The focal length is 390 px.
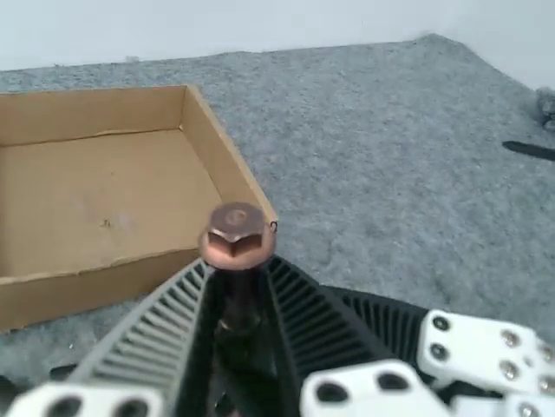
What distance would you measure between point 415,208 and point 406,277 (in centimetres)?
8.1

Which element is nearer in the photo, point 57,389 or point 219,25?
point 57,389

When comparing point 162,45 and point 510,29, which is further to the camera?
point 510,29

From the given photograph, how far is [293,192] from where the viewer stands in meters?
0.34

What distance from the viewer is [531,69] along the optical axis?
1.925ft

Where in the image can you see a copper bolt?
(236,237)

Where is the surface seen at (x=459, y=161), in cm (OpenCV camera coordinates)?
(19.0, -5.2, 40.8)

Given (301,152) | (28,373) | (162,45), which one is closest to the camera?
(28,373)

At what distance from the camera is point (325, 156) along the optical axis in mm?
380

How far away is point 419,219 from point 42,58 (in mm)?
415

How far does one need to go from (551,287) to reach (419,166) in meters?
0.15

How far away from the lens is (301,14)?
20.64 inches

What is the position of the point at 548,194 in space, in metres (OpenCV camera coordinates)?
(0.272, -0.017, 0.393)

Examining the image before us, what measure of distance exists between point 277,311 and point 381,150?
0.33 m

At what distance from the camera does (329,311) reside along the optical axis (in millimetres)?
98

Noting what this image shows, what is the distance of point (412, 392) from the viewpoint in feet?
0.23

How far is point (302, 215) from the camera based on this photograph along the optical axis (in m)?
0.32

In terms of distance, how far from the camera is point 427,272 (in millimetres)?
298
